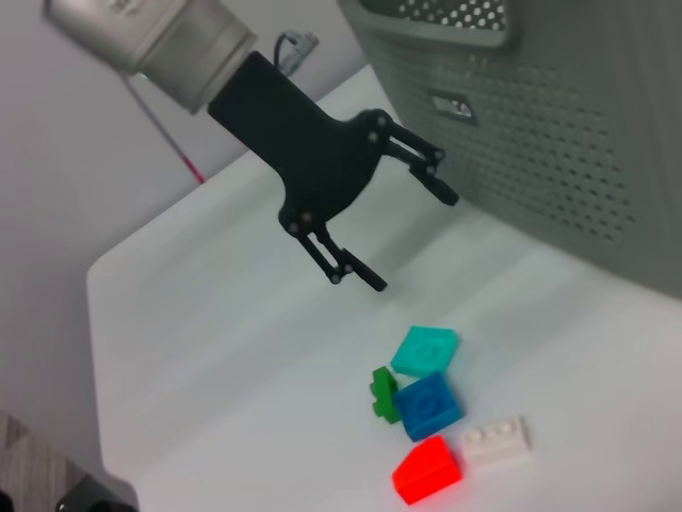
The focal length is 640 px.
check: width of one of the blocks < 60 millimetres? Write 1 for yes and 0 for no.
Answer: 1
